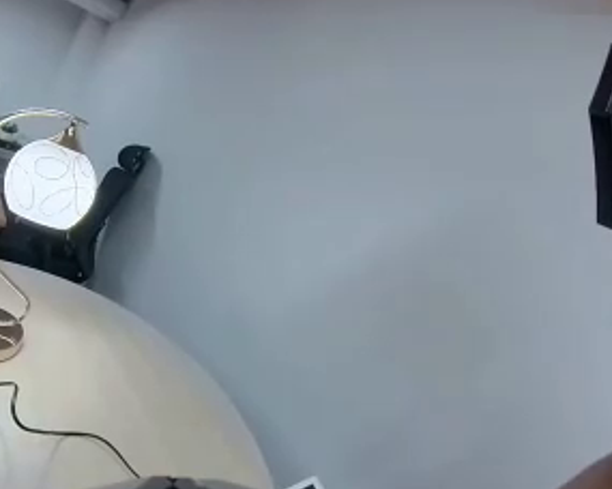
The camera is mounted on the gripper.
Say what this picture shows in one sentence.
A lamp with a glowing white shade hangs from a curved metal arm near a pale round-edged table, with a plain grey-blue surface filling most of the view.
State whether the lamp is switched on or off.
Switched on
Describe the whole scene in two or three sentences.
A pale table with a curved edge fills the lower left, with a dark cord and part of a metal stand on it. Beyond it are a glowing white lampshade with a swirling line pattern and a black object behind the shade. The rest is mostly a plain grey-blue surface, with part of a black boxy object at the right edge.
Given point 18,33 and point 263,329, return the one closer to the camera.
point 263,329
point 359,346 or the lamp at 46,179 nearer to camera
the lamp at 46,179
